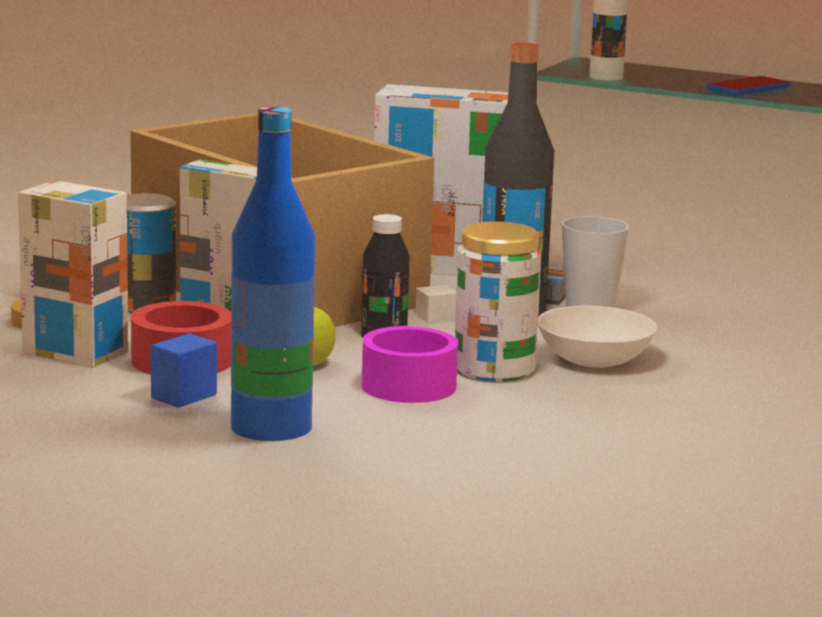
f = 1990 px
At what distance from the camera does the jar at (498,300) appear? I need it in m. Return JSON.
Answer:
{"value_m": 1.98}
Need depth of the cup at (593,259) from the camera. I need it in m. Return JSON.
Answer:
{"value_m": 2.18}
How far does the camera sit from the block at (436,304)? I need it in m. Return JSON.
Answer:
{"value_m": 2.19}
Which of these is closer to the viewer: the spot at (802,552) or the spot at (215,262)? Return JSON.
Answer:
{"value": "spot at (802,552)"}
